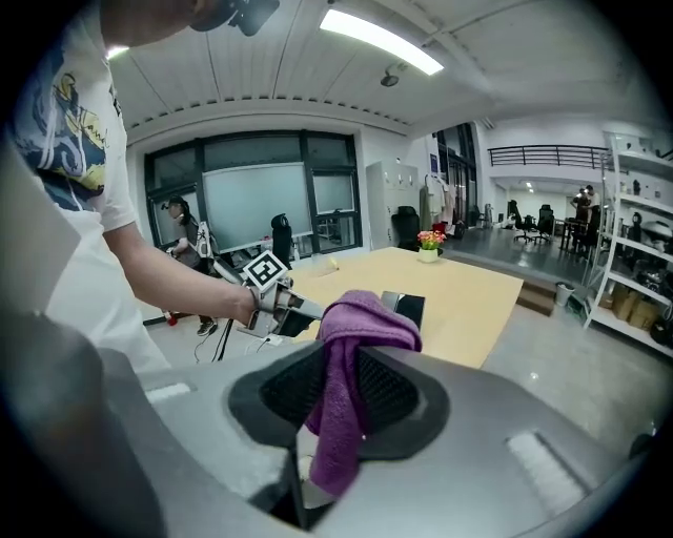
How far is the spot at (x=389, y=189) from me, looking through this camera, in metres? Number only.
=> 2.23
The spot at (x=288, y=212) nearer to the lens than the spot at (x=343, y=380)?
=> No.
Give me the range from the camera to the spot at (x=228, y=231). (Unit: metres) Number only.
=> 2.05
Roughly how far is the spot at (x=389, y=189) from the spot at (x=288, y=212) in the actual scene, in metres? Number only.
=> 1.60
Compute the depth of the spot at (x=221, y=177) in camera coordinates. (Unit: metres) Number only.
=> 1.82
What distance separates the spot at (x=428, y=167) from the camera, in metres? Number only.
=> 3.04
